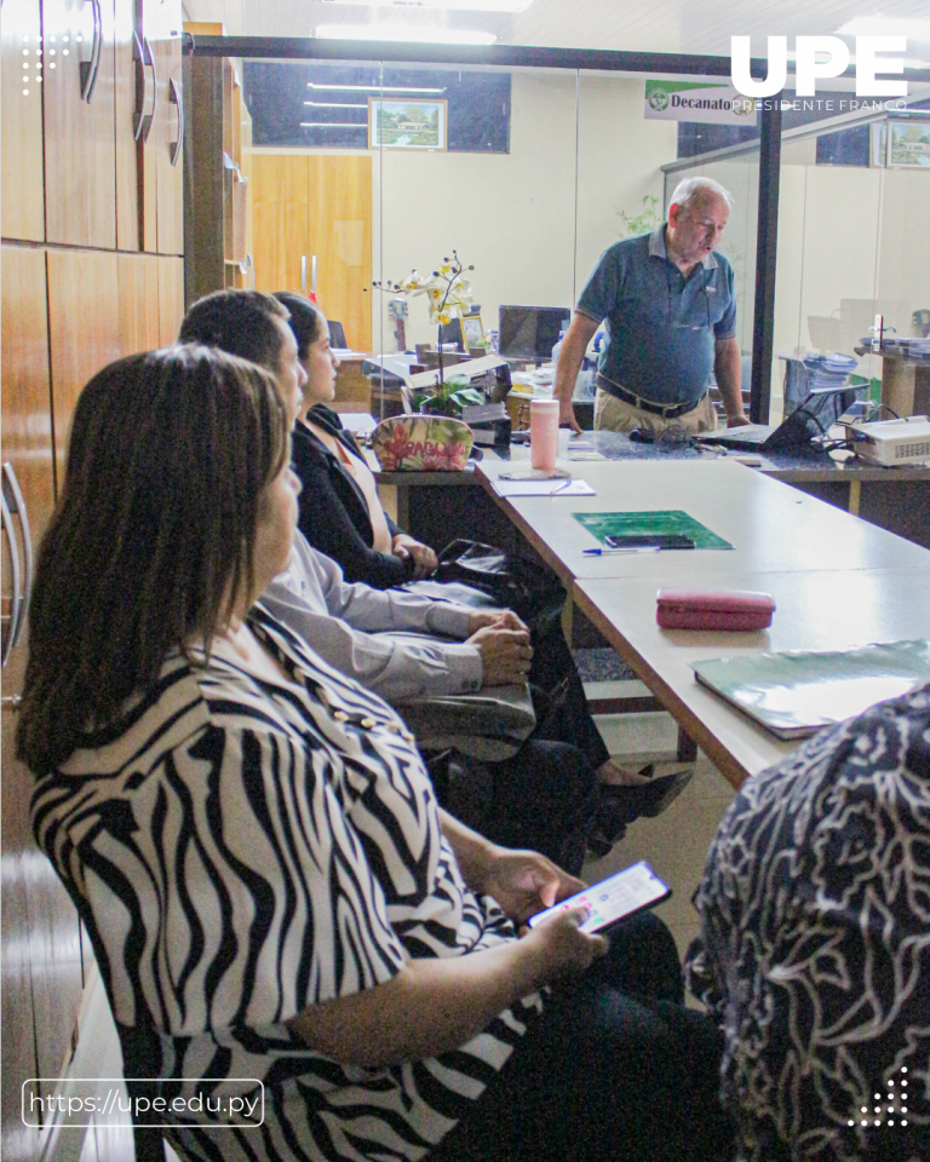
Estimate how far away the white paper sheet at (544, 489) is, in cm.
287.5
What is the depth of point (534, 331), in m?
5.957
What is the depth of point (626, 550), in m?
2.205
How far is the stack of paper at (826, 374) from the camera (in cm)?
679.7
